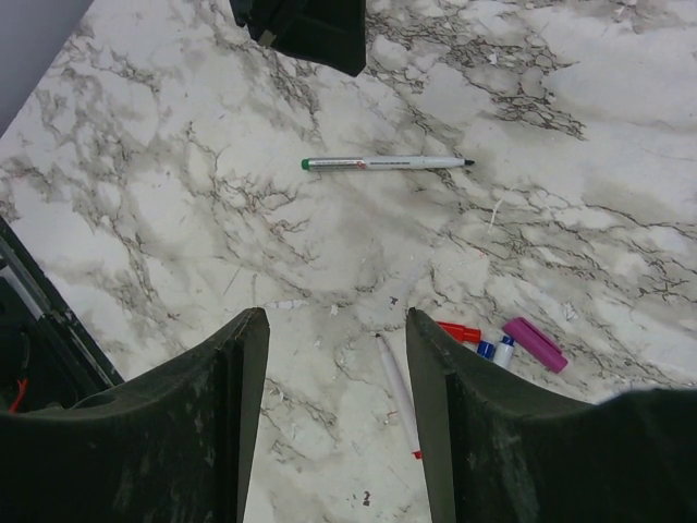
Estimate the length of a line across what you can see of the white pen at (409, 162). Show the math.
Real size ≈ 13.3 cm
Edges: (302, 164), (473, 161)
Size in pixels = √((473 − 302)² + (164 − 161)²) = 171 px
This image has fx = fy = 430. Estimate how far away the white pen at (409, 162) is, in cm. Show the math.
Depth = focal length × real size ÷ size in pixels = 430 × 13.3 ÷ 171 = 33.4 cm
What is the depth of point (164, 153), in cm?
41.5
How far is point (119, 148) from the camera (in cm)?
43.9
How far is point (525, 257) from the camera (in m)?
0.283
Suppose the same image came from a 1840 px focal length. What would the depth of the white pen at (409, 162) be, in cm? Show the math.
Depth = focal length × real size ÷ size in pixels = 1840 × 13.3 ÷ 171 = 143.1 cm
